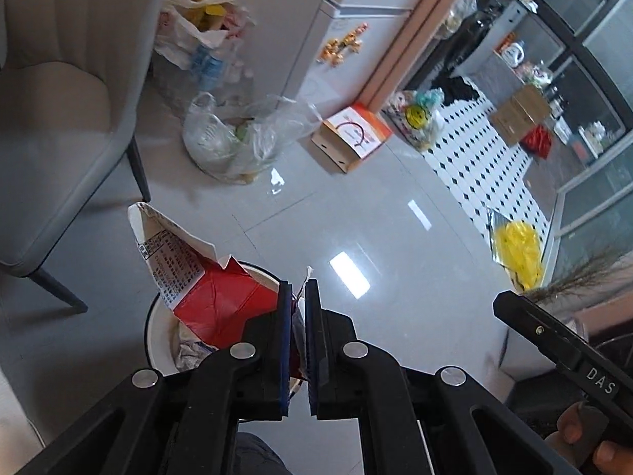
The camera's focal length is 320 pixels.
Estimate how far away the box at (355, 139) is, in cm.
122.7
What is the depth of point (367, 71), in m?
1.114
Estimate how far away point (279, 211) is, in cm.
102.8
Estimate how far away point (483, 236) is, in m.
1.353
